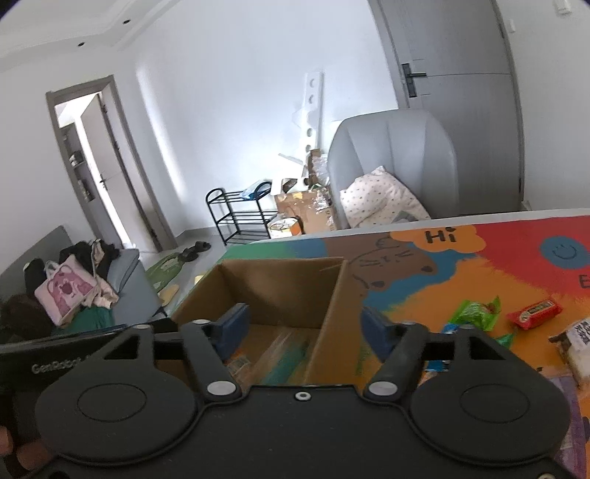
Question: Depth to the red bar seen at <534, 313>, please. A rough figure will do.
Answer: Somewhere near 0.20 m.

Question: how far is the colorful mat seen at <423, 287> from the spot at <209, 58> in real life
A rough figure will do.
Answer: Roughly 2.27 m.

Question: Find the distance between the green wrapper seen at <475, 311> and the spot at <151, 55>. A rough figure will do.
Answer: Roughly 2.90 m.

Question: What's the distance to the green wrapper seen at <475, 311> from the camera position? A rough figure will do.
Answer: Somewhere near 0.23 m.

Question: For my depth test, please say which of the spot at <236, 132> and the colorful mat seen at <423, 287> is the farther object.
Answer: The more distant is the spot at <236, 132>.

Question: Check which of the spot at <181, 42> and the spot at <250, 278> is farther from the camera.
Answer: The farther one is the spot at <181, 42>.

